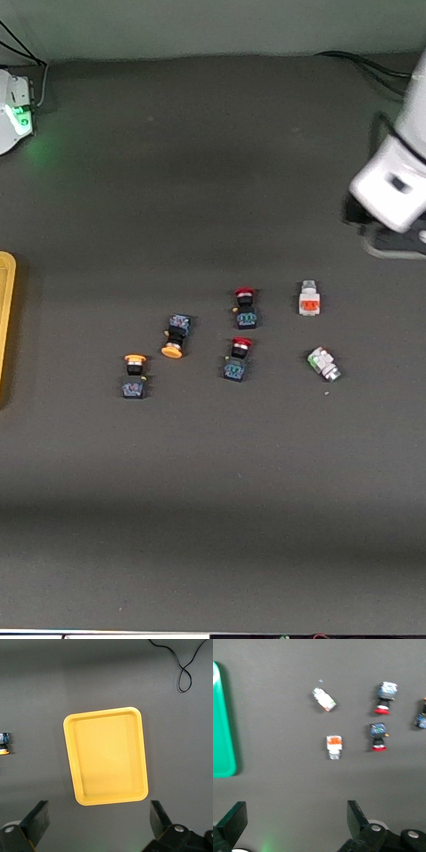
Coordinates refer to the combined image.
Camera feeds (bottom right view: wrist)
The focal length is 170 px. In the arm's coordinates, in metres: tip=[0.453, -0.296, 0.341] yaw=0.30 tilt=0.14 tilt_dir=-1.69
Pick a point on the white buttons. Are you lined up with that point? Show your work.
White buttons: at (324, 699)
Where the gripper would land: (311, 742)
Offset right in the picture: about 0.037 m
Offset up in the picture: about 0.122 m
Picture right, in the arm's axes = (cos(yaw), sin(yaw)) = (cos(0.30), sin(0.30)) = (0.955, 0.296)
Picture up, in the arm's axes = (-sin(yaw), cos(yaw)) = (-0.296, 0.955)
Move = offset right * picture right + offset up * picture up = 0.037 * (0.955, 0.296) + 0.122 * (-0.296, 0.955) = (-0.001, 0.127) m
Goal = tip + move = (0.453, -0.296) + (-0.001, 0.127) = (0.452, -0.169) m
Distance to move = sqrt((-0.001)^2 + 0.127^2) = 0.127 m
Lined up (within 0.02 m)? 0.127 >= 0.02, so no
